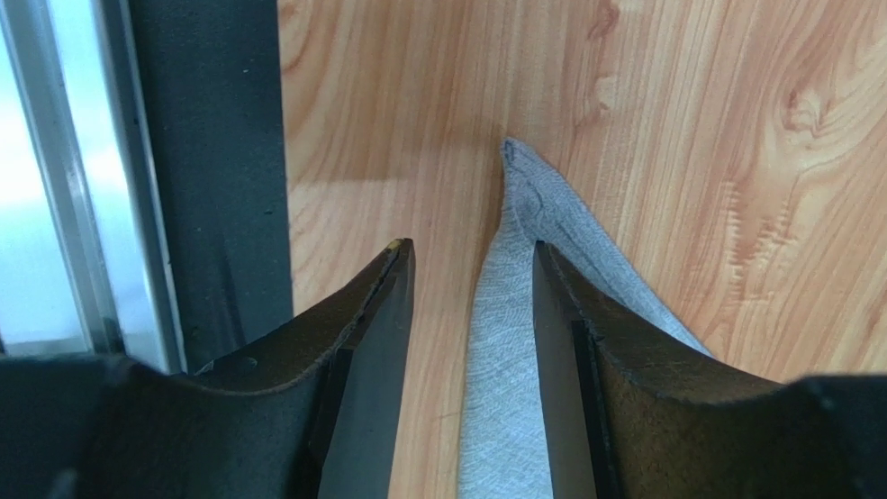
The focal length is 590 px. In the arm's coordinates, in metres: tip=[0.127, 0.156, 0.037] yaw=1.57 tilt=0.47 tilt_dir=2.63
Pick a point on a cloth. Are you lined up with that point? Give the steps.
Cloth: at (505, 470)
Spot straight below the gripper: (447, 195)
Gap right in the image: about 0.023 m
Gap up in the image: about -0.130 m
Image right, in the arm's axes = (cos(yaw), sin(yaw)) = (cos(1.57), sin(1.57)) = (0.001, 1.000)
Image up, in the arm's axes = (-sin(yaw), cos(yaw)) = (-1.000, 0.001)
Move = gap right * image right + gap up * image up = 0.023 * (0.001, 1.000) + (-0.130) * (-1.000, 0.001) = (0.130, 0.023) m
Goal = tip + move = (0.127, 0.156) + (0.130, 0.023) = (0.257, 0.179) m
Length of the move = sqrt(0.130^2 + 0.023^2) = 0.132 m
Lined up (within 0.02 m)? 0.132 >= 0.02, so no
